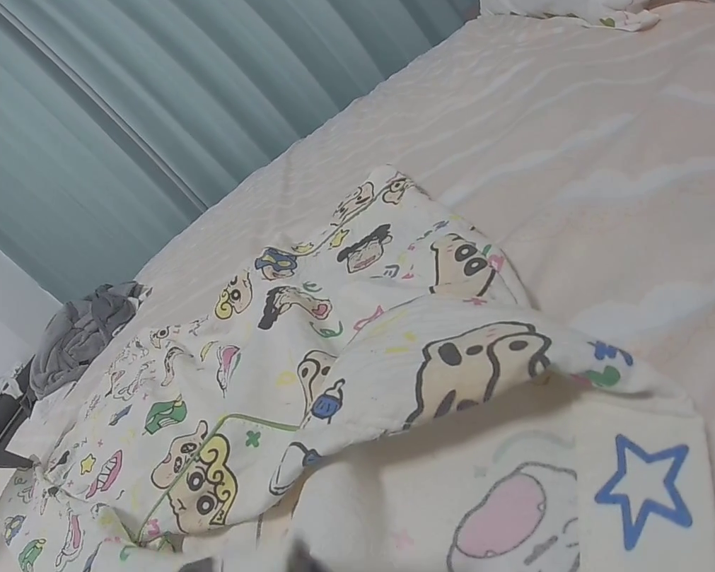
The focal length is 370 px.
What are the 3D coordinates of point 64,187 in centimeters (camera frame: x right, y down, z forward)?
(-152.1, -63.0, 158.3)

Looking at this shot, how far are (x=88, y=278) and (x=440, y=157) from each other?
2.458m

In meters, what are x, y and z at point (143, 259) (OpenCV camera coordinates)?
(-1.184, -0.196, 1.851)

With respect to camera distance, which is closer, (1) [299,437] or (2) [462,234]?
(1) [299,437]

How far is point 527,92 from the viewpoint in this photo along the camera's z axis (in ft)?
1.104

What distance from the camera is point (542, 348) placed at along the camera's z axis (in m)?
0.094

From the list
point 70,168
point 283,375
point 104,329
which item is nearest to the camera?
point 283,375

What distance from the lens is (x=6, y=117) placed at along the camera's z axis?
1.314 m

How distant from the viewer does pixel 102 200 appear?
1.636 m

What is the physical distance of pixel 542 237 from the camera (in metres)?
0.170

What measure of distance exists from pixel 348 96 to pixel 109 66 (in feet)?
3.328

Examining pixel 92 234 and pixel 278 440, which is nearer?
pixel 278 440

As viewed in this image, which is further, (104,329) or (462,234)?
(104,329)

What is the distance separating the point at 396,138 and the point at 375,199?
0.187 m

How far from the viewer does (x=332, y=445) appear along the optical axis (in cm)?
11.3

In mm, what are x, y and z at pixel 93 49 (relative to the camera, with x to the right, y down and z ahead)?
(-1012, -1101, 1208)

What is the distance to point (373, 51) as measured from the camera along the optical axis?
1276mm

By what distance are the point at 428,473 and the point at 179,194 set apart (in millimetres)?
1797

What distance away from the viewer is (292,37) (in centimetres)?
125.0

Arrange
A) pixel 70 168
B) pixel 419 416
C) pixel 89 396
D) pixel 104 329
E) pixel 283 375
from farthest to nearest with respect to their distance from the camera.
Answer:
pixel 70 168 > pixel 104 329 > pixel 89 396 > pixel 283 375 > pixel 419 416

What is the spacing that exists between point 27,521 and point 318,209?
18.88 inches

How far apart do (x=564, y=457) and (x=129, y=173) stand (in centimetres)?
193.7

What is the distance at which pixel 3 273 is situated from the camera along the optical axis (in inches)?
73.29
